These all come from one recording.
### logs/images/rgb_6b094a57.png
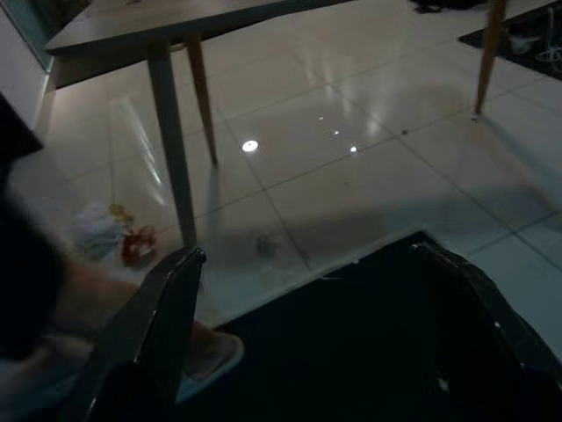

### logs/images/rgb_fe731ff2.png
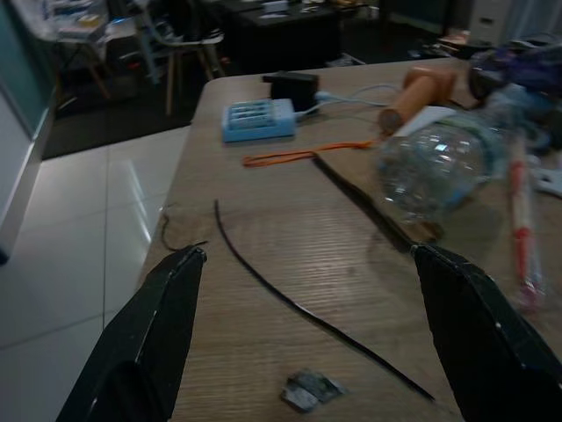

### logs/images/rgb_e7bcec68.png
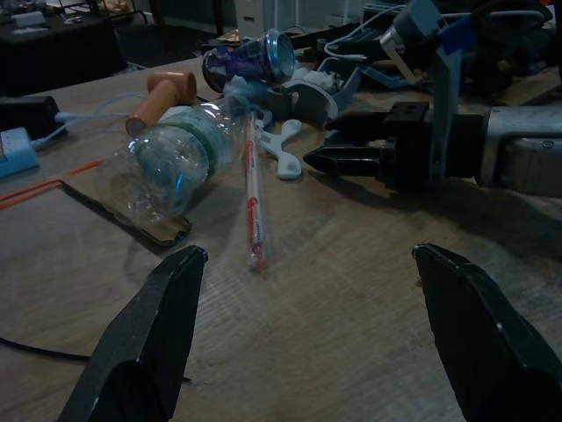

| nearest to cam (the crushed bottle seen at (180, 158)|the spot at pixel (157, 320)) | The spot at pixel (157, 320) |
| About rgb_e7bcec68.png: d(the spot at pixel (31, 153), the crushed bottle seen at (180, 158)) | 20 centimeters |
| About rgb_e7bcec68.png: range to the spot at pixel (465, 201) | 29 centimeters |
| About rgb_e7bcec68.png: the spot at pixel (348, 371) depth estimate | 19 centimeters |
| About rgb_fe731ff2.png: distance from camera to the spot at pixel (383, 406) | 18 centimeters |
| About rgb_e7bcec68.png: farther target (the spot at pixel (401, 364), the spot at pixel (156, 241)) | The spot at pixel (156, 241) |
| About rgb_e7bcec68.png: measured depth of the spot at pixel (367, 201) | 30 centimeters |
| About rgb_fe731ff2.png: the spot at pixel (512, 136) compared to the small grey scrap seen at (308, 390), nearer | The small grey scrap seen at (308, 390) |
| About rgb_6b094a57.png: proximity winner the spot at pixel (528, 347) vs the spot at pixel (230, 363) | The spot at pixel (528, 347) |
